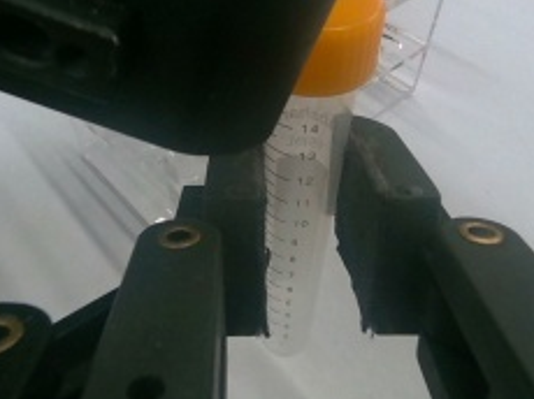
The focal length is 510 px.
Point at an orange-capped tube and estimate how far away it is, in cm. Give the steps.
Pixel: (302, 147)
Edge pixels: (264, 150), (339, 169)
Apparent size = sqrt((339 - 264)**2 + (169 - 150)**2) = 77 px
Physical size ~ 1.3 cm
Distance = focal length * physical size / apparent size = 510 * 1.3 / 77 = 8.6 cm
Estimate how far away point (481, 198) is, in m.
0.222
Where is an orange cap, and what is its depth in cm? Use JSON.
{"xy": [356, 52], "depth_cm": 6.7}
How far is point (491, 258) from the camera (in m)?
0.067
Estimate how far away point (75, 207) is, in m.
0.216
